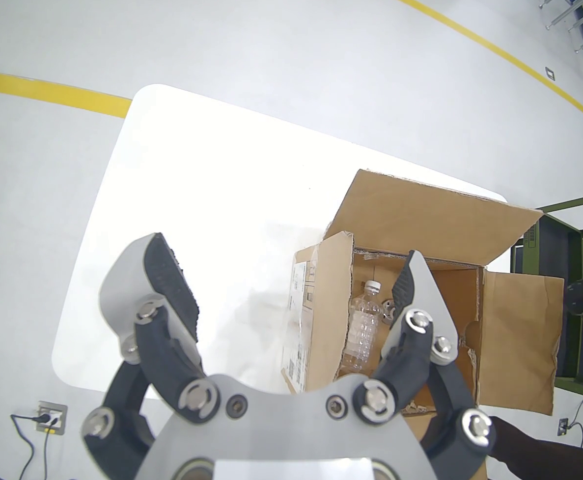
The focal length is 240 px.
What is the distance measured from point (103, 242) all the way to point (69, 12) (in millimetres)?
1527

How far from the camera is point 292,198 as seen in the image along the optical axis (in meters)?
0.507

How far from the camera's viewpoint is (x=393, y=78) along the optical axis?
4.712ft

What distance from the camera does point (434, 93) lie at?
150.2cm

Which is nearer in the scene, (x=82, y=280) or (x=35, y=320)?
(x=82, y=280)

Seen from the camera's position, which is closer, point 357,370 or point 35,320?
point 357,370

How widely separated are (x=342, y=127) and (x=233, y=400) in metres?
1.423

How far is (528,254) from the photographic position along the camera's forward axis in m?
0.900

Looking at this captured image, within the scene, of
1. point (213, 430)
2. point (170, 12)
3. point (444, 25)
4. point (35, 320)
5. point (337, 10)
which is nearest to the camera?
point (213, 430)

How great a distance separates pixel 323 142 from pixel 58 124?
1.207 metres

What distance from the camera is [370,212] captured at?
292 millimetres

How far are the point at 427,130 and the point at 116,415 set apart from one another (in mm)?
1791

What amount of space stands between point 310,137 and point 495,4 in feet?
10.166

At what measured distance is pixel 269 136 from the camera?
0.515 m

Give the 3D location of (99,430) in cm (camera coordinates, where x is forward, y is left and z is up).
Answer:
(6.1, 5.5, -5.5)

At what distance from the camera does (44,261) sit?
2.824ft

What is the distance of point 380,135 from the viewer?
1337mm

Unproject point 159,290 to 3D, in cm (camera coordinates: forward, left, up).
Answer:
(8.5, 4.9, -1.9)

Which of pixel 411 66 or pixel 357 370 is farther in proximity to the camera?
pixel 411 66

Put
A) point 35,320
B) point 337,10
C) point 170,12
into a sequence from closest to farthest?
point 35,320 → point 170,12 → point 337,10

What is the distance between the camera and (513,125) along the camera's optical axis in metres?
1.662

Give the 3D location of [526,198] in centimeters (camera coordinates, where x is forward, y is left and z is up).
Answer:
(156.2, -165.4, 29.5)

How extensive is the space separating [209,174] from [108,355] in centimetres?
37.7
